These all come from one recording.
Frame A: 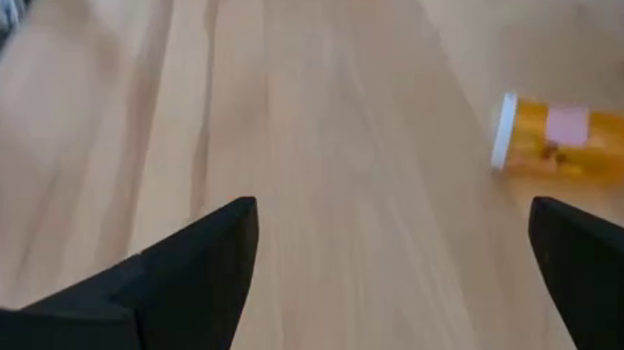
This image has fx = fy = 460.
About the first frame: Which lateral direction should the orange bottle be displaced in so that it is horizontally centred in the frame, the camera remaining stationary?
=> left
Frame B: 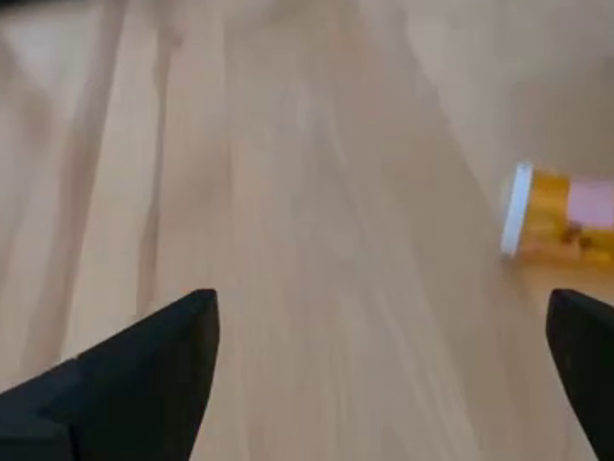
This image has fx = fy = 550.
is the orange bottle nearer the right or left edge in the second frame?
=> right
